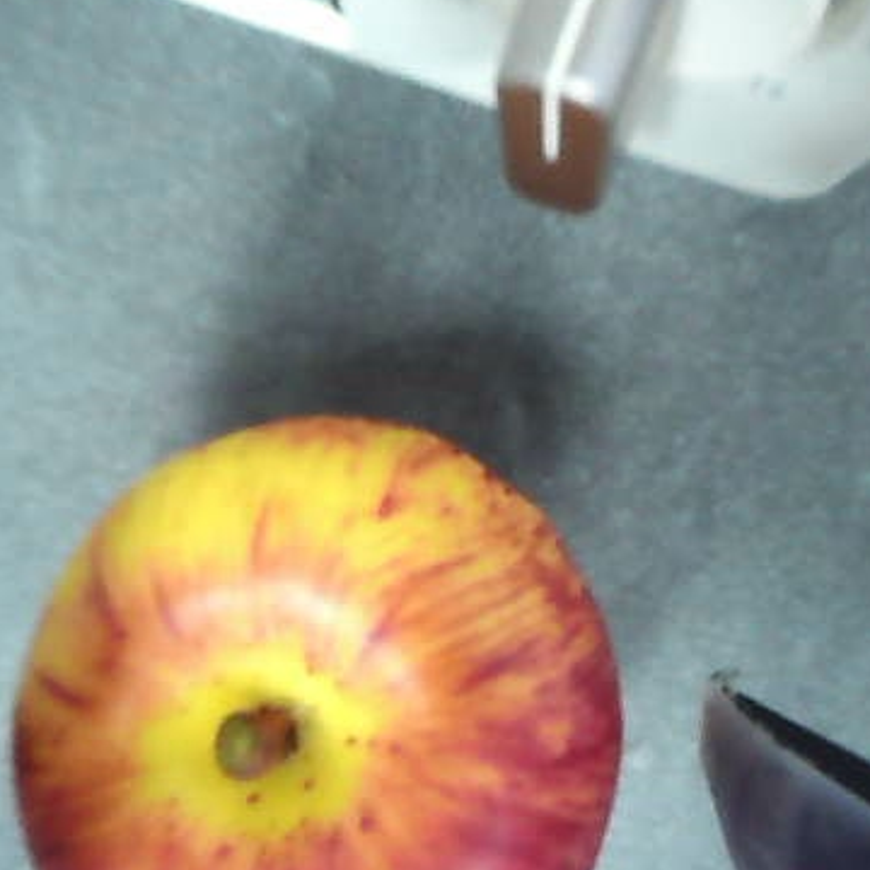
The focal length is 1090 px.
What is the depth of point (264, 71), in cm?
17.4
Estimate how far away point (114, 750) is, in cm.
10.8
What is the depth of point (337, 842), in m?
0.105
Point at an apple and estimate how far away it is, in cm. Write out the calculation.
Position in the image: (315, 735)
Edges: (16, 777), (615, 679)
Size in the image = √((615 - 16)² + (777 - 679)²) = 607 px
True size ≈ 6.3 cm
Distance = focal length · true size / size in the image = 1090 · 6.3 / 607 = 11.3 cm
